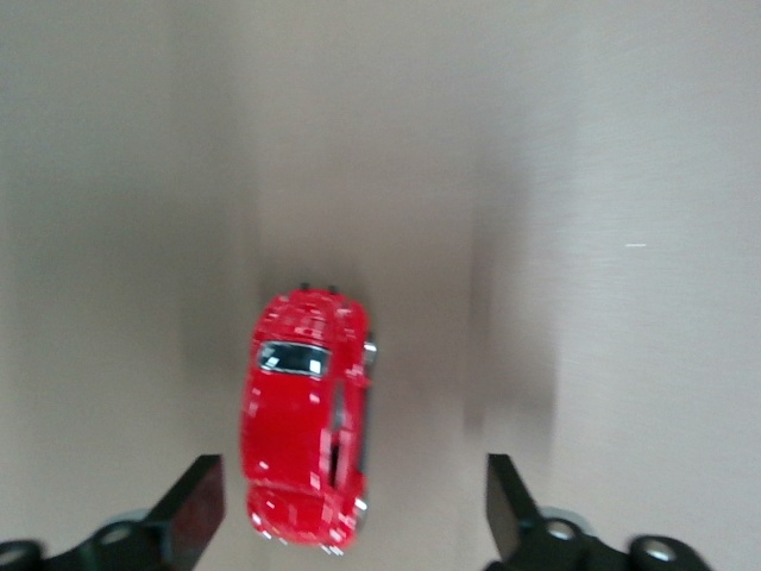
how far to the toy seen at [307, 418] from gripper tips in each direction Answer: Left: 0.6 in, up: 0.8 in, back: 0.3 in.
